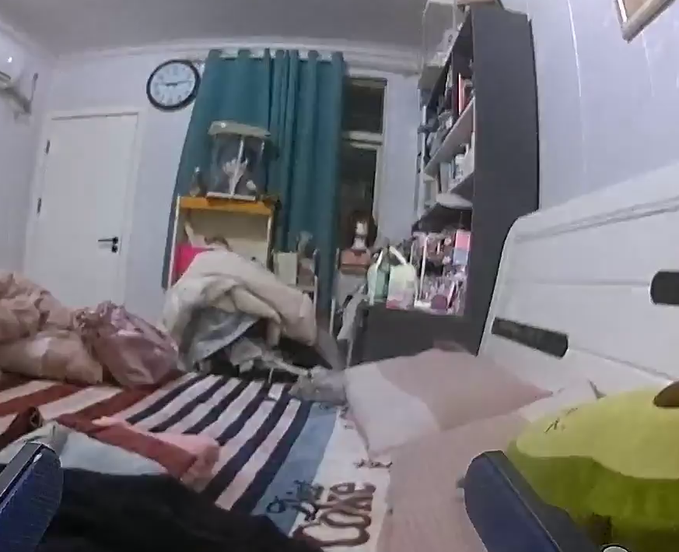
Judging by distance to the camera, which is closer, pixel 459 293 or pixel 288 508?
pixel 288 508

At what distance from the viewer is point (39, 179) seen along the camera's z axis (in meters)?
3.28

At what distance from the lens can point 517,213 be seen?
1630 mm

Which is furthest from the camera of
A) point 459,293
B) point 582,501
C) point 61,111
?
point 61,111

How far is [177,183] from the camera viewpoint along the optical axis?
314.2cm

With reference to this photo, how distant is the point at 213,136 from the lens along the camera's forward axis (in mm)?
3053

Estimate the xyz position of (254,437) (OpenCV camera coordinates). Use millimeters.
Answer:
(-176, 343, 975)

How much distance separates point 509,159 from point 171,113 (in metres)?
2.57

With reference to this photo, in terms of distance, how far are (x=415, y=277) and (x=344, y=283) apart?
1064 millimetres

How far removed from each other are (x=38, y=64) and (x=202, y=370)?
303.2 centimetres

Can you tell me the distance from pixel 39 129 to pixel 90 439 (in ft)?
12.15

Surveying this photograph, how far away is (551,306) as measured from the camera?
1.11m

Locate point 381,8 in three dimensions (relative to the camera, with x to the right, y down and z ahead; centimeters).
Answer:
(32.3, -169.9, 272.4)

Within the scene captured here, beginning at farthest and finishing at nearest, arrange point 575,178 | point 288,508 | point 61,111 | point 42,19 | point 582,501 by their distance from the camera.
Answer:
point 61,111 → point 42,19 → point 575,178 → point 288,508 → point 582,501

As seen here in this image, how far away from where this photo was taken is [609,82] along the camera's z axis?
3.614 feet

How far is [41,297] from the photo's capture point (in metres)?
1.18

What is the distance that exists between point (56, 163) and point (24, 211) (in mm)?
472

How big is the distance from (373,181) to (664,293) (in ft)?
8.97

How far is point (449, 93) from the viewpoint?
7.118 ft

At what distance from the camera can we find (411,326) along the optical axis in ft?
5.35

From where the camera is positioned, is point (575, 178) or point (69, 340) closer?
point (69, 340)

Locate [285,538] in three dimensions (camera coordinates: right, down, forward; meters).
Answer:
(-0.055, 0.305, 0.500)

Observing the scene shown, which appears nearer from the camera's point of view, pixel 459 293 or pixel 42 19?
pixel 459 293
